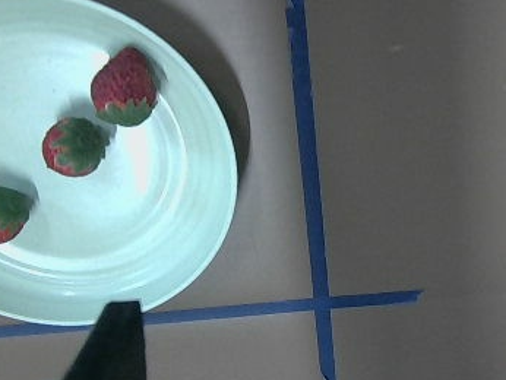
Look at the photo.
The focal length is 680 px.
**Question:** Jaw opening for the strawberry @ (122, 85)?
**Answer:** About 1.2 in, judging by the image.

